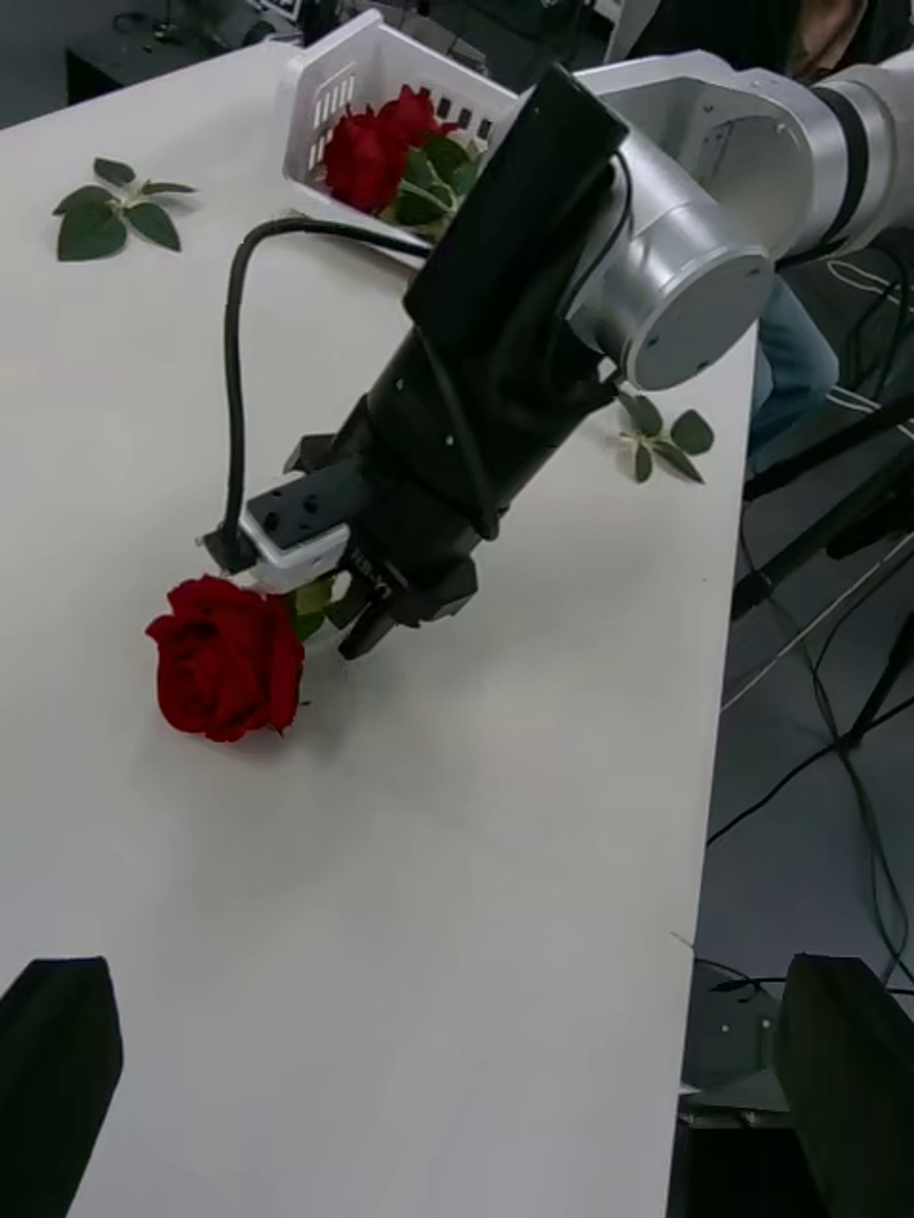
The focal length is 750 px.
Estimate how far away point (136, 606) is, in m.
0.415
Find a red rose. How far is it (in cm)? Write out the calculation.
Location: (218, 657)
Endpoints: (214, 579), (240, 735)
Span in the image = √((240 − 214)² + (735 − 579)²) = 158 px
Real span ≈ 7.5 cm
Depth = focal length × real span / span in the image = 750 × 7.5 / 158 = 35.6 cm
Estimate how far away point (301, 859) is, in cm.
36.8
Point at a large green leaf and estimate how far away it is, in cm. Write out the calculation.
Location: (84, 231)
Endpoints: (61, 230), (124, 230)
Span in the image = 124 − 61 = 63 px
Real span ≈ 4.7 cm
Depth = focal length × real span / span in the image = 750 × 4.7 / 63 = 56.0 cm
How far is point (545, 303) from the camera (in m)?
0.279
